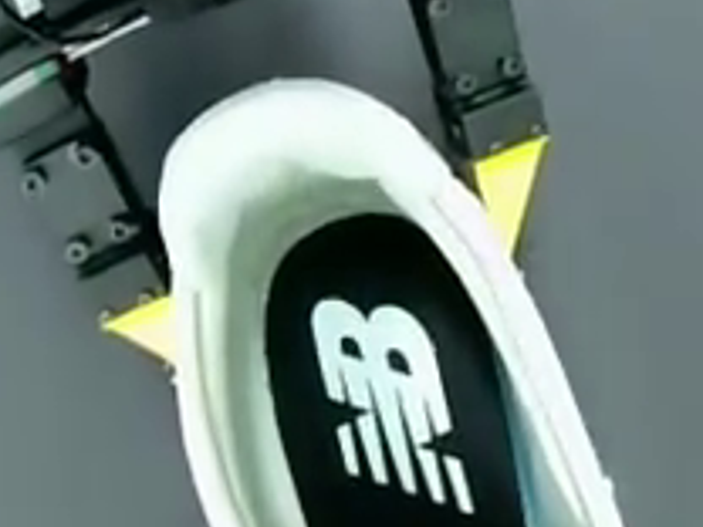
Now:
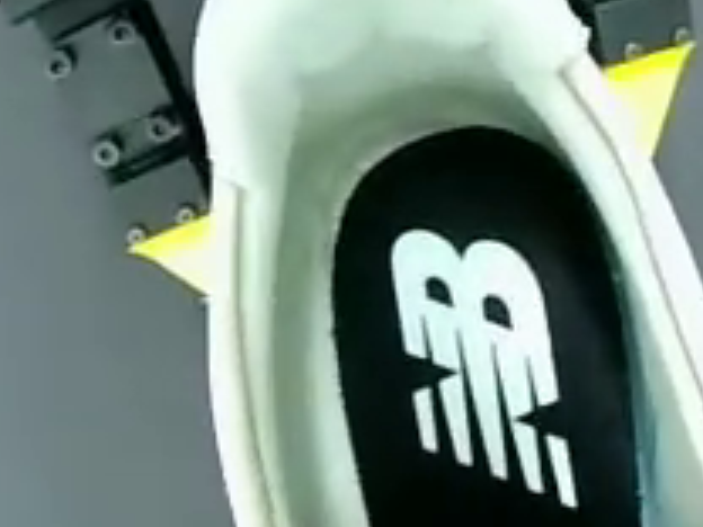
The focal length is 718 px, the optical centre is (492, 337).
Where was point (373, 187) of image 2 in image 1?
[293, 264]
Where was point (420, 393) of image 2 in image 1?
[342, 429]
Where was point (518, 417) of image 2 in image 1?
[421, 444]
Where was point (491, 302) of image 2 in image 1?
[393, 354]
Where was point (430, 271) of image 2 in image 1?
[343, 332]
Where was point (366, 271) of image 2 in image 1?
[292, 333]
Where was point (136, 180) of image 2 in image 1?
[103, 273]
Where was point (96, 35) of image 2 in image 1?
[62, 158]
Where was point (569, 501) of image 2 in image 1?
[467, 509]
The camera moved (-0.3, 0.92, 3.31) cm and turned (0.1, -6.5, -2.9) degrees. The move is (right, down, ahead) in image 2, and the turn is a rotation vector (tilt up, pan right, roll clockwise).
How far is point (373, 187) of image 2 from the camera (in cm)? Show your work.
In image 1: (293, 264)
Lens distortion: small
Corrected for the turn = (293, 264) rotated by (-0.1, 6.5, 2.9) degrees = (382, 259)
Disparity in y = 259 − 187 = 72 px
Pixels from centre = 259 − 337 = -78 px
Depth = (focal length × move down − pixels from centre × move ahead) / disparity = (718 × 0.92 − (-78) × 3.31) / 72 = (660.56 − (-258.18)) / 72 = 918.74 / 72 = 12.8 cm
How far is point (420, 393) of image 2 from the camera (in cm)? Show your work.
In image 1: (342, 429)
Lens distortion: small
Corrected for the turn = (342, 429) rotated by (-0.1, 6.5, 2.9) degrees = (421, 423)
Disparity in y = 423 − 393 = 30 px
Pixels from centre = 423 − 337 = 86 px
Depth = (focal length × move down − pixels from centre × move ahead) / disparity = (718 × 0.92 − 86 × 3.31) / 30 = (660.56 − 284.66) / 30 = 375.9 / 30 = 12.5 cm
